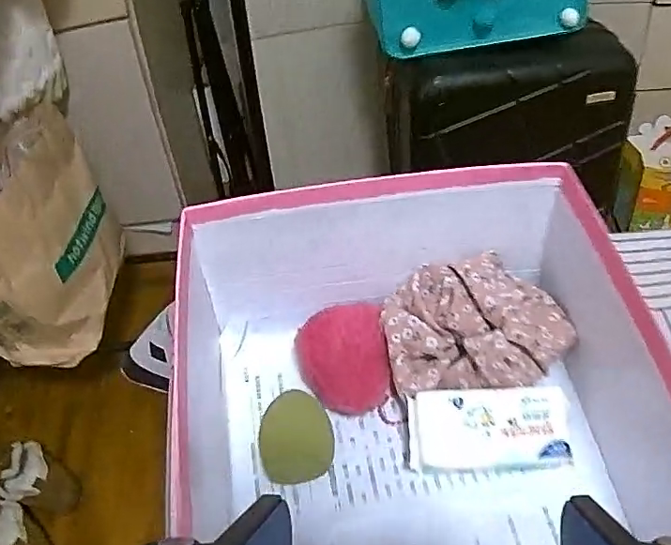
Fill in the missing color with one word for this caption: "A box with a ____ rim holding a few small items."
Pink
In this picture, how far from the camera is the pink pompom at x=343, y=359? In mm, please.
About 365 millimetres.
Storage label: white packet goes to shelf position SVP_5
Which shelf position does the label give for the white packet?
The white packet goes to shelf position SVP_5.
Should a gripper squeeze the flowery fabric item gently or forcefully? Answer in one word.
Gently
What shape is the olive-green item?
A rounded egg shape
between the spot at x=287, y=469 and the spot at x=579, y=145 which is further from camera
The spot at x=579, y=145.
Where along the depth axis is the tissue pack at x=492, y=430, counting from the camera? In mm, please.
About 342 millimetres.
